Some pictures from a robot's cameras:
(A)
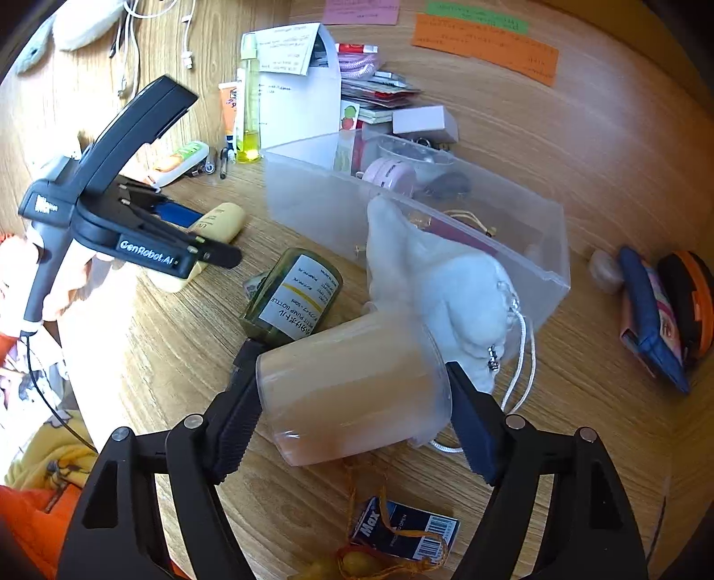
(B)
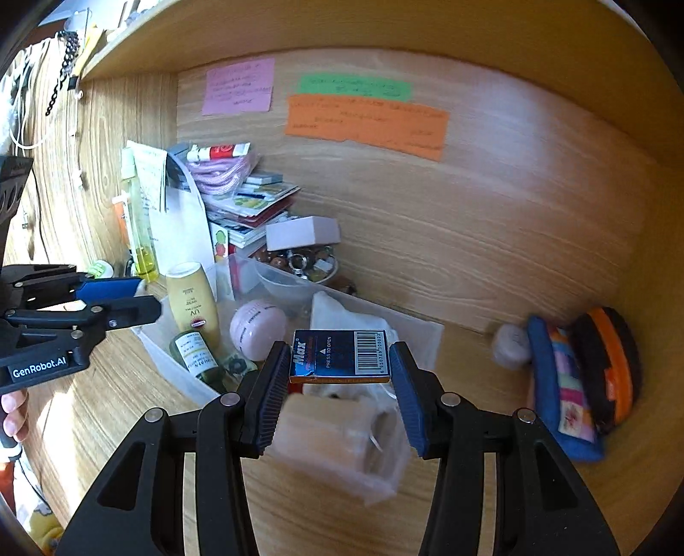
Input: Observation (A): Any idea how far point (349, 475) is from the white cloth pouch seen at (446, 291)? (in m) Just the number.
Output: 0.100
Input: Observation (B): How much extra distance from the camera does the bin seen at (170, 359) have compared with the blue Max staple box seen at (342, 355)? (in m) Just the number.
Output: 0.050
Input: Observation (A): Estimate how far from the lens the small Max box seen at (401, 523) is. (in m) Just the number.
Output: 0.093
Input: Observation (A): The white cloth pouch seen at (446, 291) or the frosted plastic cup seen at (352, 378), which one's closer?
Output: frosted plastic cup
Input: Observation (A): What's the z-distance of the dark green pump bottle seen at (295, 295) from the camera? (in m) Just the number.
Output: 0.136
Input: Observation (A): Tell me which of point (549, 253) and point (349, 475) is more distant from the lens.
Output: point (549, 253)
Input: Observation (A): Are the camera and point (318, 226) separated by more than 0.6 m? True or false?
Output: False.
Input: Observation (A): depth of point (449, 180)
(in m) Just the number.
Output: 0.278
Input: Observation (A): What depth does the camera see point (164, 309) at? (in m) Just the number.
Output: 0.171
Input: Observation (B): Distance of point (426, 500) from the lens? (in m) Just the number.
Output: 0.159
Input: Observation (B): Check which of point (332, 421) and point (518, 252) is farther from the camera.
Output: point (518, 252)
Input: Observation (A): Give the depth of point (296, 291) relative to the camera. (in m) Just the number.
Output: 0.137
